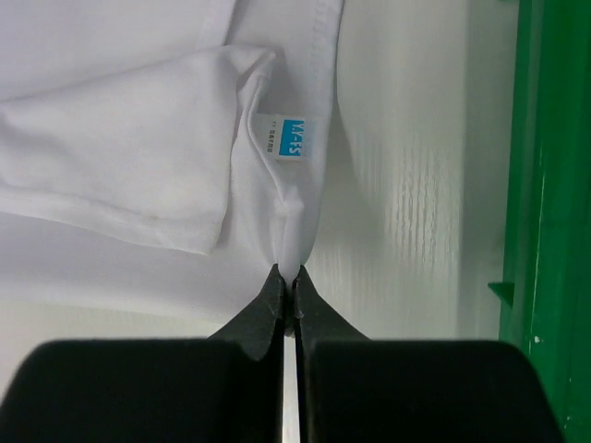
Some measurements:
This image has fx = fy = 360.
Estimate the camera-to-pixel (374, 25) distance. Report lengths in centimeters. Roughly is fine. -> 16 cm
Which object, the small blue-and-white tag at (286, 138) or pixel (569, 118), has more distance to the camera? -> the small blue-and-white tag at (286, 138)
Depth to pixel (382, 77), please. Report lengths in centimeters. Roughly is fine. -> 17 cm
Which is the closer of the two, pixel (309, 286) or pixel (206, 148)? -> pixel (309, 286)
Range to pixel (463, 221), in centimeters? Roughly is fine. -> 18 cm
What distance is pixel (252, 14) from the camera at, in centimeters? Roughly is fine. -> 17 cm
